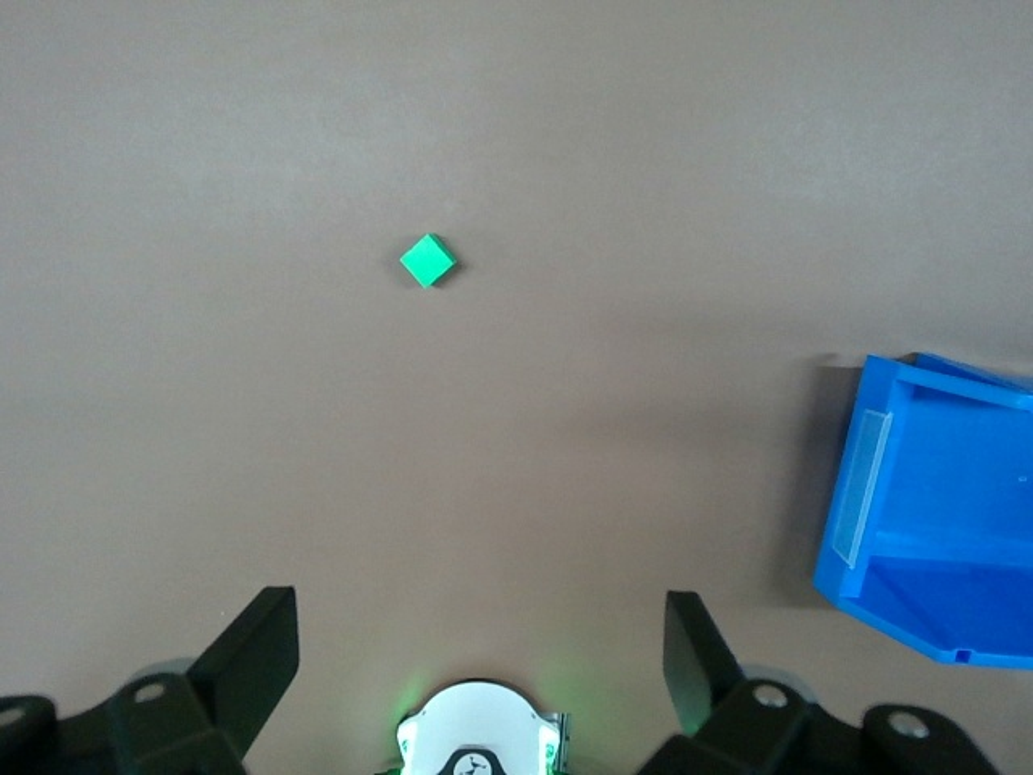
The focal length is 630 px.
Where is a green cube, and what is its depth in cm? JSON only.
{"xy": [428, 260], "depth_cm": 55.4}
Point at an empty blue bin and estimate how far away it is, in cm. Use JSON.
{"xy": [904, 535], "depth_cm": 65.0}
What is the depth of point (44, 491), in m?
0.648
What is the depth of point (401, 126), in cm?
54.8
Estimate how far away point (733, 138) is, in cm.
54.6
